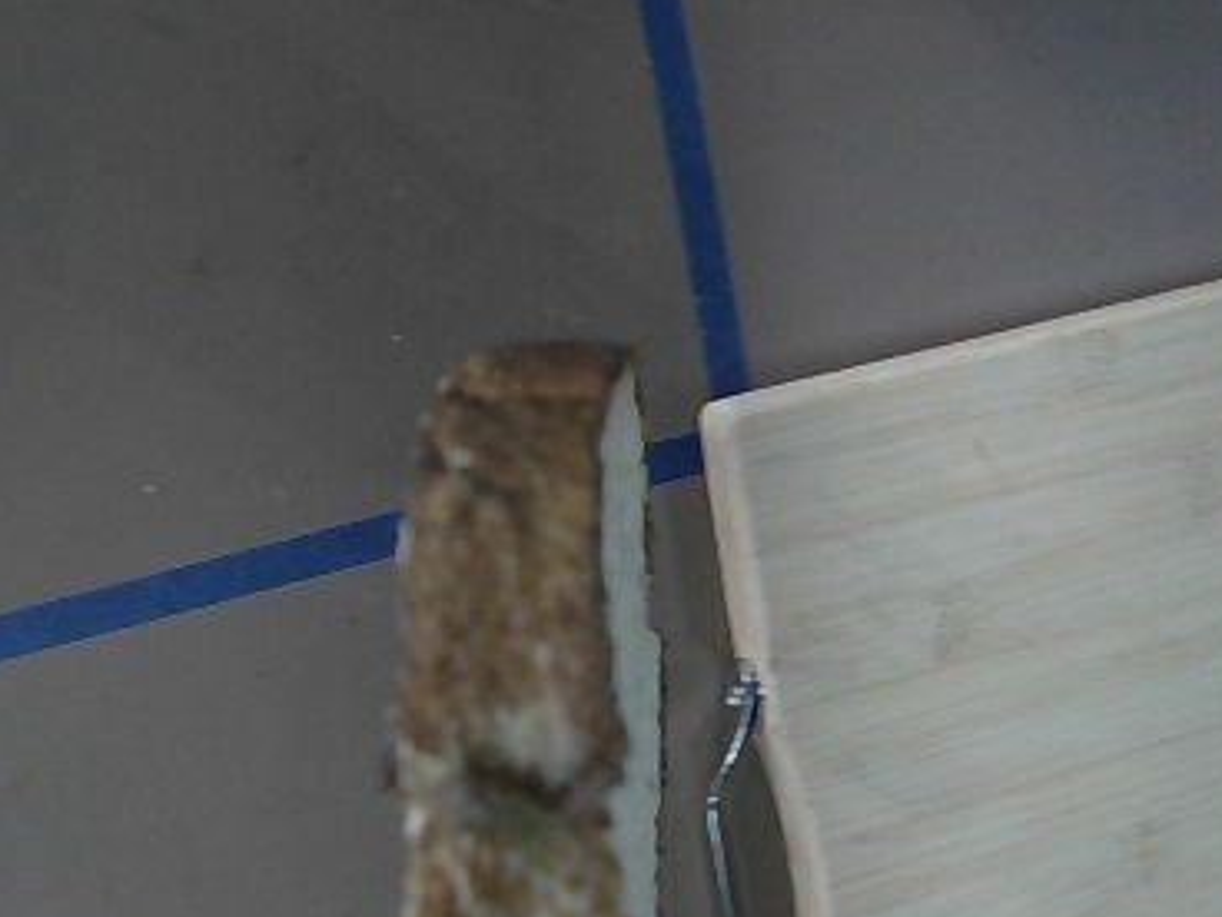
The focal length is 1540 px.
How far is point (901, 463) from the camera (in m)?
0.36
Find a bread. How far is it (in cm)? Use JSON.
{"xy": [529, 696], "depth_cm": 10.9}
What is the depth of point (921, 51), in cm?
35.3
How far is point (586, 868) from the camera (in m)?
0.11
